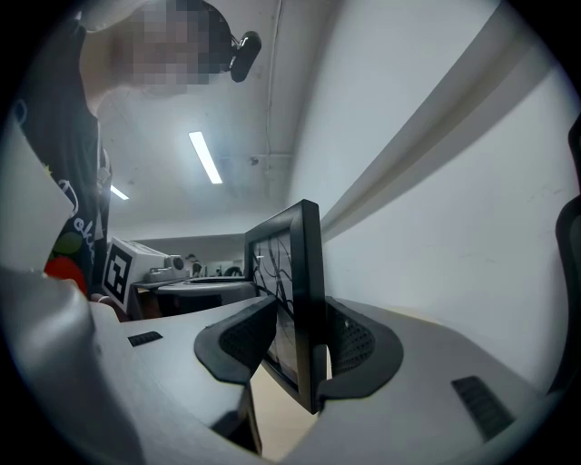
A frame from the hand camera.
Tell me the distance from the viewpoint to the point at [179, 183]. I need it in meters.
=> 2.70 m
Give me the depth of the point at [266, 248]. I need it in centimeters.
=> 12 cm
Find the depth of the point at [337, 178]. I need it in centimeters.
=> 96 cm
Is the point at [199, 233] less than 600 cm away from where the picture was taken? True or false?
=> True
